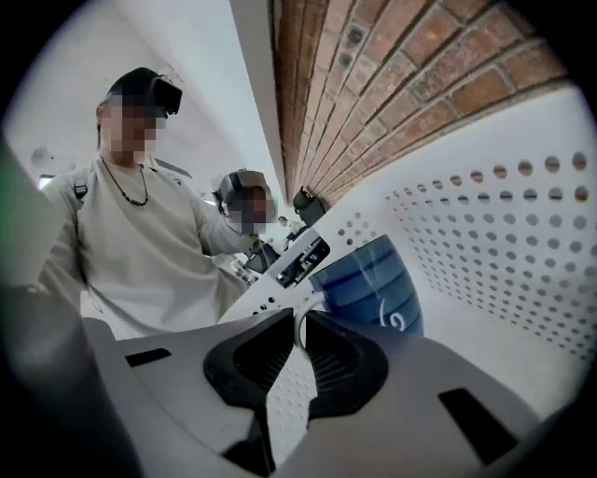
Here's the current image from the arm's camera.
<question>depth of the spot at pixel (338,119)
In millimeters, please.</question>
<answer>Around 395mm</answer>
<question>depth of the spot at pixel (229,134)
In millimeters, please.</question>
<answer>Around 1602mm</answer>
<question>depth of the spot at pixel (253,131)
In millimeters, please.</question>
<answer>Around 732mm</answer>
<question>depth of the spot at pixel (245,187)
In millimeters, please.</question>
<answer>Around 198mm</answer>
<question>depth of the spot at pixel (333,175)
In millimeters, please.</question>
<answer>Around 762mm</answer>
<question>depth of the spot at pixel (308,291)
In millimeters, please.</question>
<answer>Around 165mm</answer>
